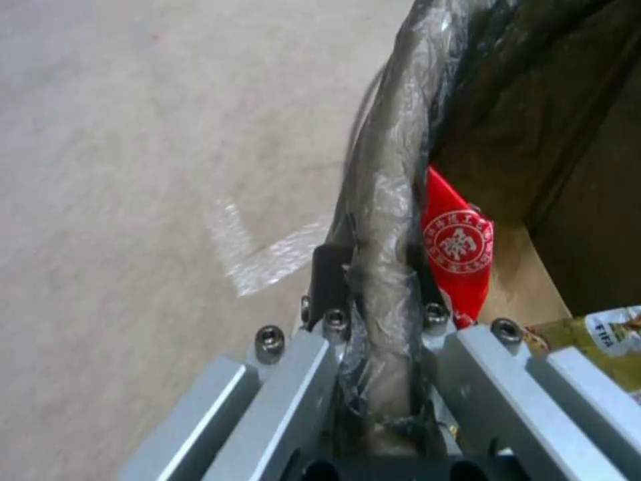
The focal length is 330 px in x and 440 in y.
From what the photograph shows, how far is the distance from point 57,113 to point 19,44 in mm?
212

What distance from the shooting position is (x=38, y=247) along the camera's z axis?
457 millimetres

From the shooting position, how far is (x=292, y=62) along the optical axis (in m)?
0.632

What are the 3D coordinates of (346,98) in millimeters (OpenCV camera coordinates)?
(49, -196, 587)

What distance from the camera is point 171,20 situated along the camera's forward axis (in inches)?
27.24

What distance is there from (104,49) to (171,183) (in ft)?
1.110

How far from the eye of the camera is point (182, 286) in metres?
0.431

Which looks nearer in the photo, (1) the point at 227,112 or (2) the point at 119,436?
(2) the point at 119,436

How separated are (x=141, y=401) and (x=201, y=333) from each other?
84mm

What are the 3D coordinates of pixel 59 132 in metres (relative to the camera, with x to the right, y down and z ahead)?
(-0.446, -0.142, 0.552)

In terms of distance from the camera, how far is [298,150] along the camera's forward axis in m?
0.533

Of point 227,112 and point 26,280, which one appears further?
point 227,112

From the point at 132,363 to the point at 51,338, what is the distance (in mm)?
112

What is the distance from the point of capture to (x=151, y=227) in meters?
0.470

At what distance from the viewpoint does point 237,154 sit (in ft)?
1.738

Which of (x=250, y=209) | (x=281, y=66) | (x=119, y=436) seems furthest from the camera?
(x=281, y=66)

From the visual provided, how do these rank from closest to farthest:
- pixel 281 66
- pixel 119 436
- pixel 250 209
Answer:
1. pixel 119 436
2. pixel 250 209
3. pixel 281 66

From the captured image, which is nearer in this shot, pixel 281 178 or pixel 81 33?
pixel 281 178

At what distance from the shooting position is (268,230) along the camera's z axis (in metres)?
0.468

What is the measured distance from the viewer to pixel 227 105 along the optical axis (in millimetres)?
579

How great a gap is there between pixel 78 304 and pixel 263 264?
0.242 m

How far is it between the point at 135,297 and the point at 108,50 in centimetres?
45.1

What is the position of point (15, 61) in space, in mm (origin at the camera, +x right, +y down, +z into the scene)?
(-596, -267, 632)
